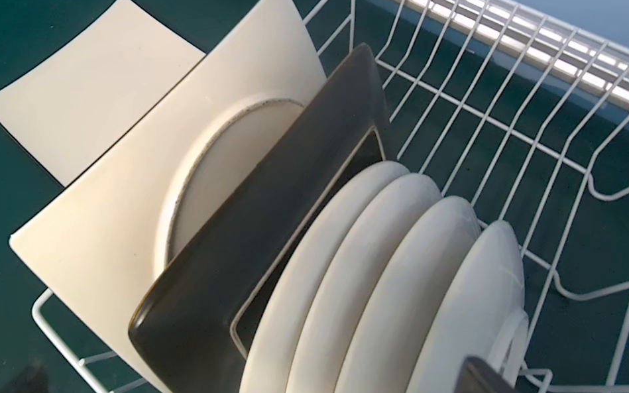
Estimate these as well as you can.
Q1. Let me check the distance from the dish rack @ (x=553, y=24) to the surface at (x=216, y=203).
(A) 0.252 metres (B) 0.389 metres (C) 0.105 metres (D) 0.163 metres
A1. (B)

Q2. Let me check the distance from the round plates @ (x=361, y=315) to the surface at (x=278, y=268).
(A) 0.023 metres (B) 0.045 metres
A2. (B)

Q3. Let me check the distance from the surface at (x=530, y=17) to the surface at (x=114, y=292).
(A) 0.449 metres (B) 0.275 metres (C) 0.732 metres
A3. (A)

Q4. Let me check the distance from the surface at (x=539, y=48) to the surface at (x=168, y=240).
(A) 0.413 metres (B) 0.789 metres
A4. (A)

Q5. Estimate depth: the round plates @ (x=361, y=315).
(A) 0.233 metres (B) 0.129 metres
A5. (A)

